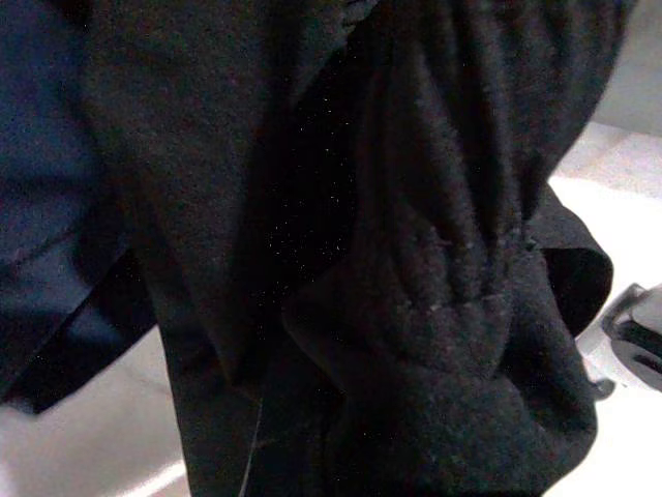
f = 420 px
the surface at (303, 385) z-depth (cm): 6.9
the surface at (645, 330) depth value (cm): 34.3
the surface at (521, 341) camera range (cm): 6.6
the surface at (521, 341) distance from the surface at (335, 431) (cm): 3.3
